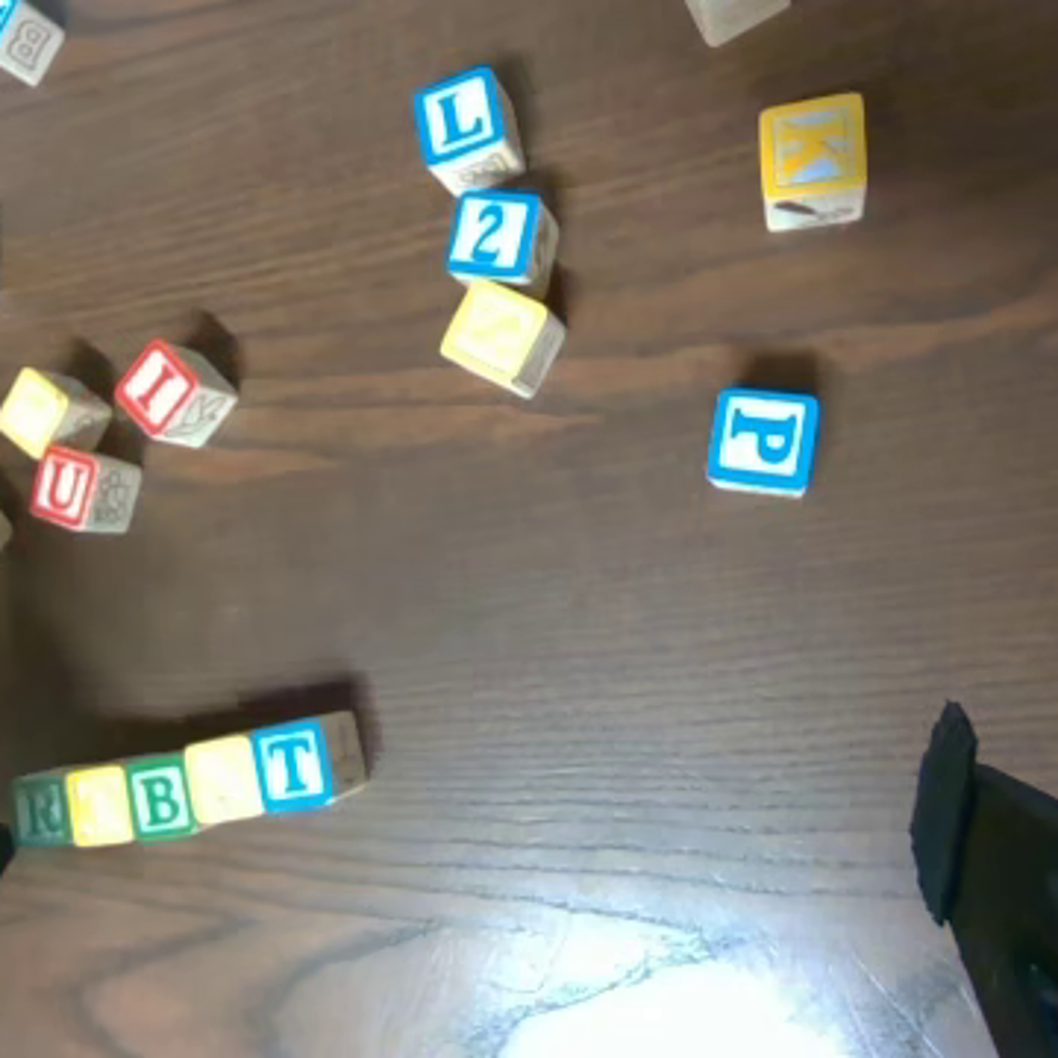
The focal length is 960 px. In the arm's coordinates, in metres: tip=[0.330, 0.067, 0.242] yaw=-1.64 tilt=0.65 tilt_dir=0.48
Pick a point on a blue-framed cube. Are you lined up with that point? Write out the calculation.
Blue-framed cube: at (762, 451)
Going straight down, the gripper lands at: (691, 702)
Gap right in the image ≈ 0.027 m
Gap up in the image ≈ 0.080 m
Image right, in the arm's axes = (cos(yaw), sin(yaw)) = (cos(-1.64), sin(-1.64)) = (-0.069, -0.998)
Image up, in the arm's axes = (-sin(yaw), cos(yaw)) = (0.998, -0.069)
Move = gap right × image right + gap up × image up = 0.027 × (-0.069, -0.998) + 0.080 × (0.998, -0.069) = (0.078, -0.032) m
New position = tip + move = (0.330, 0.067) + (0.078, -0.032) = (0.408, 0.035) m
Length of the move = √(0.078² + (-0.032)²) = 0.084 m
Lined up (within 0.02 m)? 0.084 ≥ 0.02, so no
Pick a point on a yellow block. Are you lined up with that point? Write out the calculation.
Yellow block: at (221, 762)
Going straight down, the gripper lands at: (691, 702)
Gap right in the image ≈ -0.170 m
Gap up in the image ≈ -0.026 m
Image right, in the arm's axes = (cos(yaw), sin(yaw)) = (cos(-1.64), sin(-1.64)) = (-0.069, -0.998)
Image up, in the arm's axes = (-sin(yaw), cos(yaw)) = (0.998, -0.069)
Move = gap right × image right + gap up × image up = -0.170 × (-0.069, -0.998) + (-0.026) × (0.998, -0.069) = (-0.014, 0.171) m
New position = tip + move = (0.330, 0.067) + (-0.014, 0.171) = (0.316, 0.238) m
Length of the move = √((-0.014)² + 0.171²) = 0.172 m
Lined up (within 0.02 m)? 0.172 ≥ 0.02, so no
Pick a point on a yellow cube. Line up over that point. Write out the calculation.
Yellow cube: at (815, 151)
Going straight down, the gripper lands at: (691, 702)
Gap right in the image ≈ 0.046 m
Gap up in the image ≈ 0.172 m
Image right, in the arm's axes = (cos(yaw), sin(yaw)) = (cos(-1.64), sin(-1.64)) = (-0.069, -0.998)
Image up, in the arm's axes = (-sin(yaw), cos(yaw)) = (0.998, -0.069)
Move = gap right × image right + gap up × image up = 0.046 × (-0.069, -0.998) + 0.172 × (0.998, -0.069) = (0.168, -0.058) m
New position = tip + move = (0.330, 0.067) + (0.168, -0.058) = (0.498, 0.009) m
Length of the move = √(0.168² + (-0.058)²) = 0.178 m
Lined up to begin with (within 0.02 m)? 0.178 ≥ 0.02, so no
